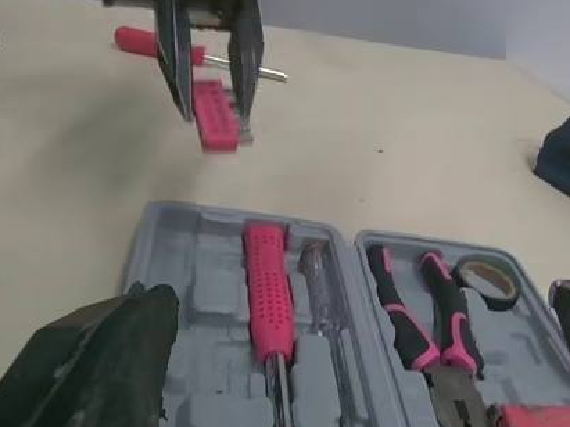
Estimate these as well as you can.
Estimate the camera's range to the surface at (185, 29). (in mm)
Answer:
approximately 273 millimeters
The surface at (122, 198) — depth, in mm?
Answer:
approximately 343 millimeters
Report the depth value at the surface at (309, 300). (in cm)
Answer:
approximately 29.1 centimeters
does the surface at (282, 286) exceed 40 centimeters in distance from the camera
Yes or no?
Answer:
no
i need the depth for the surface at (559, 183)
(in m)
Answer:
approximately 0.546 meters
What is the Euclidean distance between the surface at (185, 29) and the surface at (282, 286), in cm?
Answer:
approximately 13.5 centimeters
